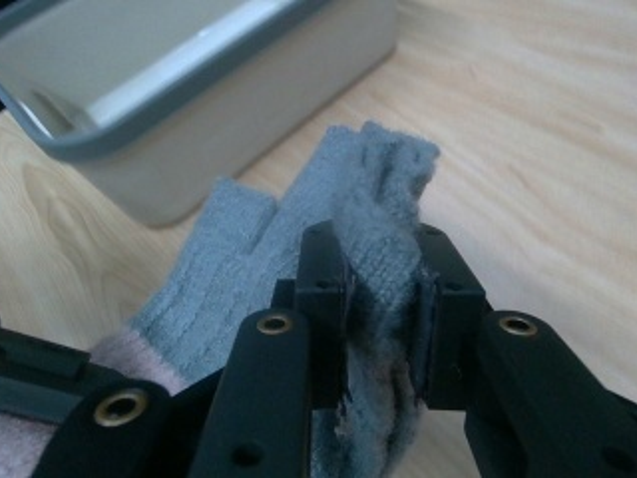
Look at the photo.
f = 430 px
Q1. Locate the glove and estimate the distance from the camera (mm). Not visible? Then just say "missing".
A1. [281, 228], 140 mm

Q2. What's the distance to the surface at [444, 345] from the camera position? Roughly is fine.
A2. 77 mm

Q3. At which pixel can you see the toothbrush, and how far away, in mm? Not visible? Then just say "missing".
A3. missing

Q4. How far is the surface at [20, 56] from me, looking through this camera? Roughly is fine.
A4. 322 mm

